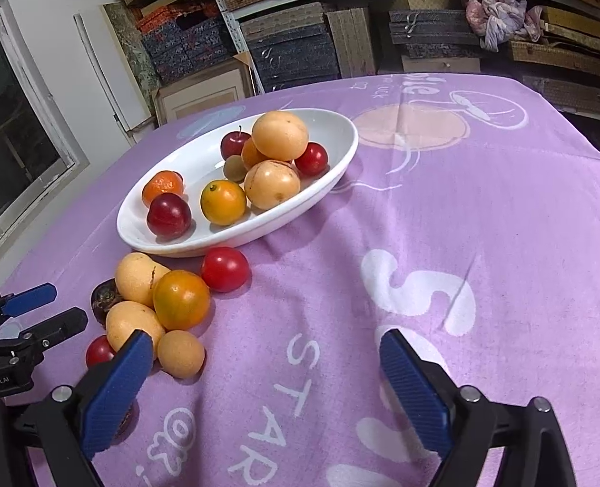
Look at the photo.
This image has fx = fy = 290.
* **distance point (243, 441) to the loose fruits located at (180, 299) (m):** 0.089
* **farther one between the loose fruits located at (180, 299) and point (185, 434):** loose fruits located at (180, 299)
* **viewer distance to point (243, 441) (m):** 0.120
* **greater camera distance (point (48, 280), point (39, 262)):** point (39, 262)
